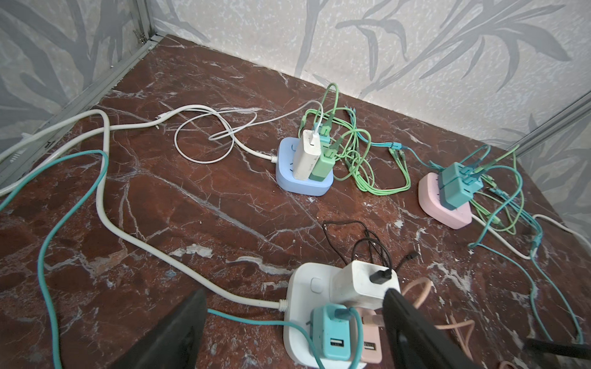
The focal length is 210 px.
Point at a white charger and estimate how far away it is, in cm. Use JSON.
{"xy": [308, 151], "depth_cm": 28.9}
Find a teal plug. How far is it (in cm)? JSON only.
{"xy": [329, 317], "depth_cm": 19.4}
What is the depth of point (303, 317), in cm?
23.0
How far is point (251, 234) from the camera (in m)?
0.294
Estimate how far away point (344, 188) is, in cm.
39.6
